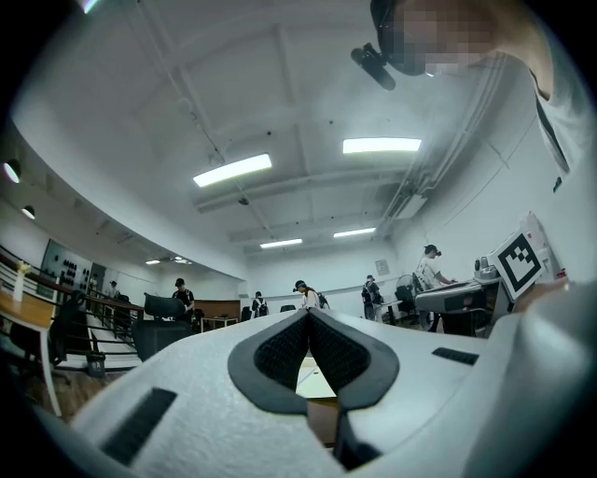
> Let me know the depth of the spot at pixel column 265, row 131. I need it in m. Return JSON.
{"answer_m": 2.01}
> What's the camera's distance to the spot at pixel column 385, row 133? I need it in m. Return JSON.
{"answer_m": 2.10}
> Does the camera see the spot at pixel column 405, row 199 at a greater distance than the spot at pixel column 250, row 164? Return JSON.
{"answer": true}
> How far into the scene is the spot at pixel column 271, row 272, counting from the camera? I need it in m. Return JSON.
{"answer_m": 5.23}
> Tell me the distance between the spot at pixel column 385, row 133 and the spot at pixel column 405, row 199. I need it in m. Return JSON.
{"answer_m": 1.53}
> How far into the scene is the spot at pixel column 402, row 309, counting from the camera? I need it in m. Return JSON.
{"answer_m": 3.75}
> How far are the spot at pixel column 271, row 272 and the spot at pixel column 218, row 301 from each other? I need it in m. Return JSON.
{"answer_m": 2.56}
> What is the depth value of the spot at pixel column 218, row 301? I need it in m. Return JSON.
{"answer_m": 4.94}
